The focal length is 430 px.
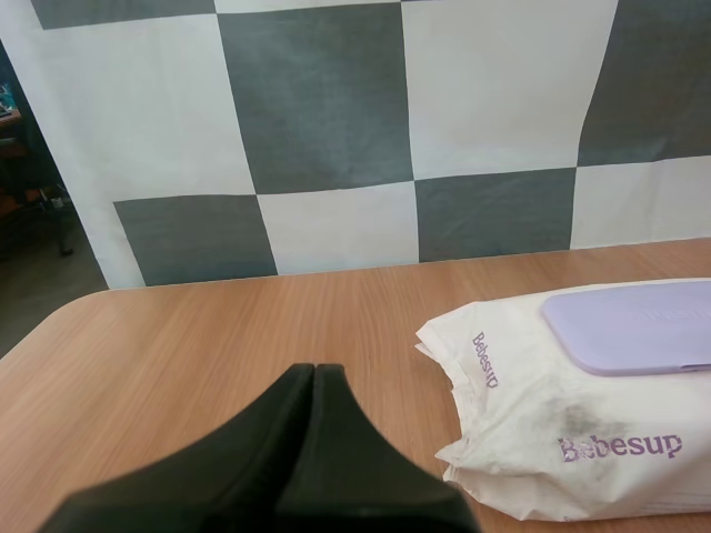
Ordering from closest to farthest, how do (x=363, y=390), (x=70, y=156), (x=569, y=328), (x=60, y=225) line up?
1. (x=569, y=328)
2. (x=363, y=390)
3. (x=70, y=156)
4. (x=60, y=225)

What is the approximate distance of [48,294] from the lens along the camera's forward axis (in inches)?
66.89

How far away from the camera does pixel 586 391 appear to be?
0.187 m

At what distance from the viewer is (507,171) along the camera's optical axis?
41.0cm

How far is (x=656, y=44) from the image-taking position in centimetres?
33.3

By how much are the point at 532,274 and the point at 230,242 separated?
0.975 feet

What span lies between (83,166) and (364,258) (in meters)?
0.289

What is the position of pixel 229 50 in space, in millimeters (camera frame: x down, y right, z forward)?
(-181, -112, 360)

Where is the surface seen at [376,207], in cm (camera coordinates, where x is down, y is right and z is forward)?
(-5.8, 1.3, 42.9)

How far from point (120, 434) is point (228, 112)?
0.891 feet

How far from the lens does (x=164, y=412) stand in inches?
11.62

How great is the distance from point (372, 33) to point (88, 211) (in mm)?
330

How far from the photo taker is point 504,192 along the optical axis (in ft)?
1.382

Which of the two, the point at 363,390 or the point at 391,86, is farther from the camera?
the point at 391,86

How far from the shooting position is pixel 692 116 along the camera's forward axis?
0.373 meters

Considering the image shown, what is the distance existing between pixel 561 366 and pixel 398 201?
259 mm

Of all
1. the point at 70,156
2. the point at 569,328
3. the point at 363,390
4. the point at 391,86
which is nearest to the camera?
the point at 569,328

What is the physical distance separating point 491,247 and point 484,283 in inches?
2.75

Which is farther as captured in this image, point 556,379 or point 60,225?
point 60,225

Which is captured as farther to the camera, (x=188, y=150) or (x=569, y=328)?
(x=188, y=150)

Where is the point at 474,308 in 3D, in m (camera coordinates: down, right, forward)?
(0.026, 0.069, 0.268)

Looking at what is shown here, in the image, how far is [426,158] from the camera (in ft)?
1.329

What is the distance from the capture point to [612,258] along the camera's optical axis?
1.296 feet
